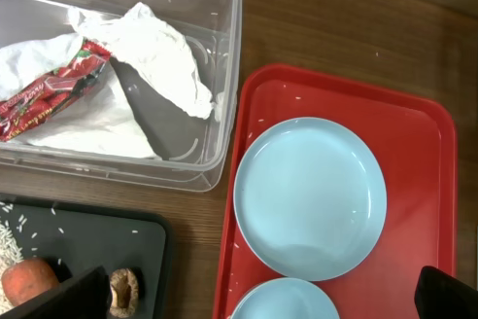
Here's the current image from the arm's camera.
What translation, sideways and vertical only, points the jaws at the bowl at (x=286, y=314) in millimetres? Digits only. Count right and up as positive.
(+22, -219)
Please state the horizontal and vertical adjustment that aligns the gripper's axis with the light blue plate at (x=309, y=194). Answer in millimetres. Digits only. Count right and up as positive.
(+52, -117)
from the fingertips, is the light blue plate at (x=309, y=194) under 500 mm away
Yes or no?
Yes.
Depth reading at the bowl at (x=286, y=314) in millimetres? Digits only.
343
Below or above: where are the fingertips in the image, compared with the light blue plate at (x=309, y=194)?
Below.
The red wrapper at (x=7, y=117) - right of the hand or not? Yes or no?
No.
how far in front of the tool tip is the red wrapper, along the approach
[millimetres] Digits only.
200
